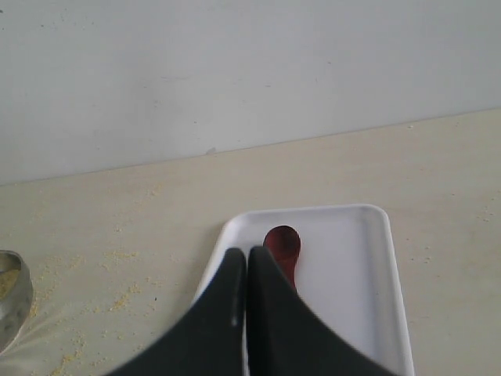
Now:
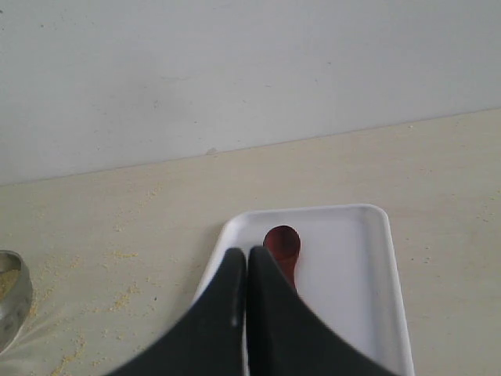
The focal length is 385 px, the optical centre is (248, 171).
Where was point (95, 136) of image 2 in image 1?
[95, 136]
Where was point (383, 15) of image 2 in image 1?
[384, 15]
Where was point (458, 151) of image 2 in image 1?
[458, 151]
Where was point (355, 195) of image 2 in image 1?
[355, 195]
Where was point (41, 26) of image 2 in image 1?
[41, 25]
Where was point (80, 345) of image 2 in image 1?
[80, 345]
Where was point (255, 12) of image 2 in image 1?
[255, 12]
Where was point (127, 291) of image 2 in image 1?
[128, 291]
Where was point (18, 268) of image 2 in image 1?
[18, 268]
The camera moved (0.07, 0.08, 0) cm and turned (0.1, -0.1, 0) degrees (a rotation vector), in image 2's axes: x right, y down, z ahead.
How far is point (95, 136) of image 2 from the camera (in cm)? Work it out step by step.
Match in image 1: (95, 136)
Lens distortion: small
With the camera's turn undone = (95, 136) rotated by (-0.1, 0.1, 0) degrees = (96, 137)
Parallax in x = 96 - 95 = 1 px, too small to triangulate
Depth by eye ~ 72.3 cm
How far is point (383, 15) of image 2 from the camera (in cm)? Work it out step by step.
Match in image 1: (384, 15)
Lens distortion: small
With the camera's turn undone = (384, 15) rotated by (-0.1, 0.1, 0) degrees = (385, 16)
Parallax in x = 385 - 383 = 2 px, too small to triangulate
Depth by eye ~ 54.7 cm
